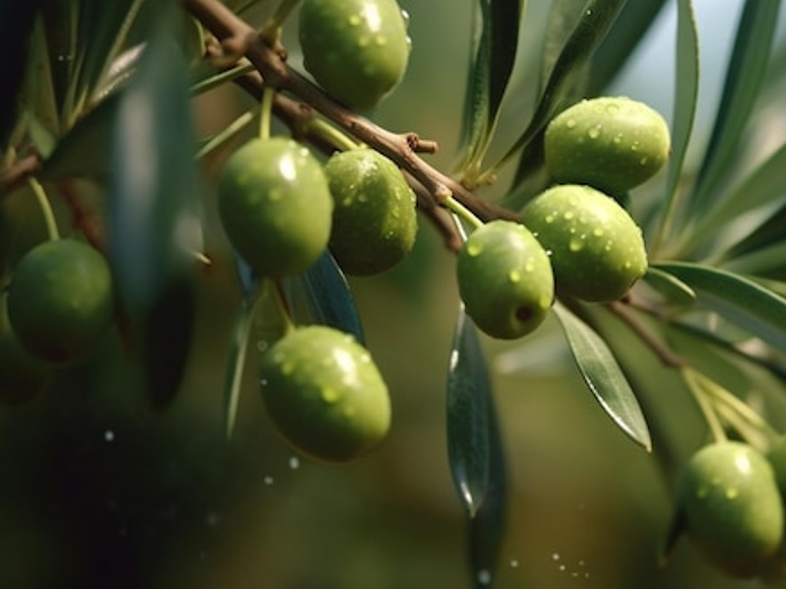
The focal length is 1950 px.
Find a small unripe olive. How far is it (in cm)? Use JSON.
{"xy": [275, 205], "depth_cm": 29.1}
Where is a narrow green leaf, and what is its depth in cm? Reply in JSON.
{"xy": [158, 209], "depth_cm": 26.0}
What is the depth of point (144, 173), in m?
0.261
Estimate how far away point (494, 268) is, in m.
0.317
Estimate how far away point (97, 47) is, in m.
0.351
